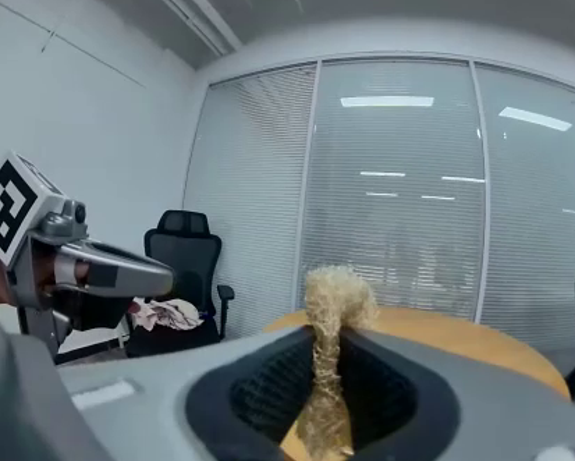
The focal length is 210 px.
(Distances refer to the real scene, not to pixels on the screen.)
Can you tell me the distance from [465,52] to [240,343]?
205.6cm

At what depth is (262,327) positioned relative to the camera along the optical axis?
1.458 meters

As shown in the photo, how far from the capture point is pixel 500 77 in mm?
797

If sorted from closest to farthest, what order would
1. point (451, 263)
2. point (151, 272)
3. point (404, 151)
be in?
point (151, 272) → point (451, 263) → point (404, 151)

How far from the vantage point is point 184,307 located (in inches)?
50.81

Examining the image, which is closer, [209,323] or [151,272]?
[151,272]

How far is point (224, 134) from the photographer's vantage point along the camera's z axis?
1698mm

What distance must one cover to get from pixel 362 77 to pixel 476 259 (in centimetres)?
145.0

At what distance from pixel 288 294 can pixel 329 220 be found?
557mm

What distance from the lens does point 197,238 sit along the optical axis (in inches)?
59.71

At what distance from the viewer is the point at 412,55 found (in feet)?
3.493

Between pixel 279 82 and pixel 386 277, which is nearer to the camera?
pixel 386 277

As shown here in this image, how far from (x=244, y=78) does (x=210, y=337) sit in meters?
2.046

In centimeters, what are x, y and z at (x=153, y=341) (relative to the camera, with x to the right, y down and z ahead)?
(-74.2, 59.4, 101.8)

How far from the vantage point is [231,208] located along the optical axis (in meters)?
1.613

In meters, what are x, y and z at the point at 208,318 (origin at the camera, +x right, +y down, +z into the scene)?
(-0.570, 0.611, 1.430)

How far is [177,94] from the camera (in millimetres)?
1823

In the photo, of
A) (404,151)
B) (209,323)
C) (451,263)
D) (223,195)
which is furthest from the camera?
(223,195)

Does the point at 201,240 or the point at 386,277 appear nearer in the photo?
the point at 386,277

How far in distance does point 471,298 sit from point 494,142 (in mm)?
983

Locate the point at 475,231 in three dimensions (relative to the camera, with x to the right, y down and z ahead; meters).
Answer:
(1.053, 0.016, 0.900)

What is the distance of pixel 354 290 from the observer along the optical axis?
0.348 feet

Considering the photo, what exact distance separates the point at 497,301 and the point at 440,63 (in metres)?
1.663
